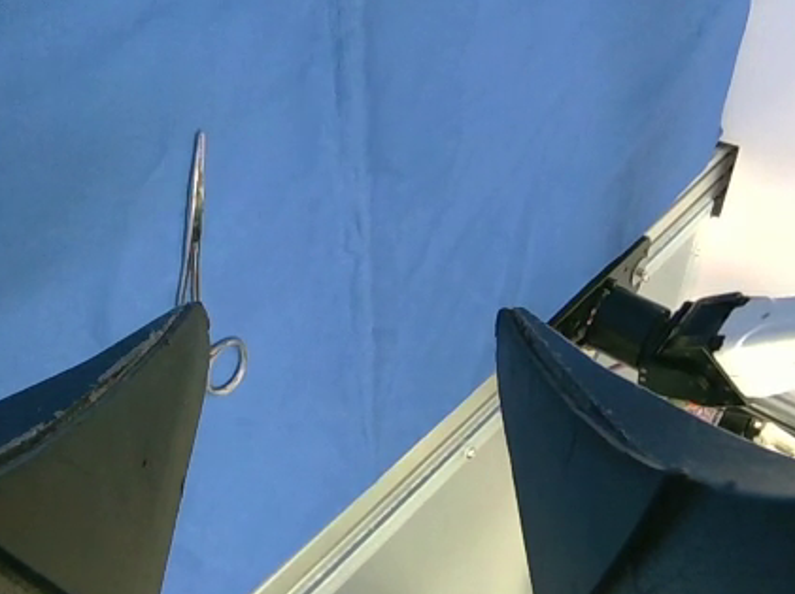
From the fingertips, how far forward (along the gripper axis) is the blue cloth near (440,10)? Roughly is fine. Around 9 in.
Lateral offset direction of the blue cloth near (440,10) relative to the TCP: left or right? Right.
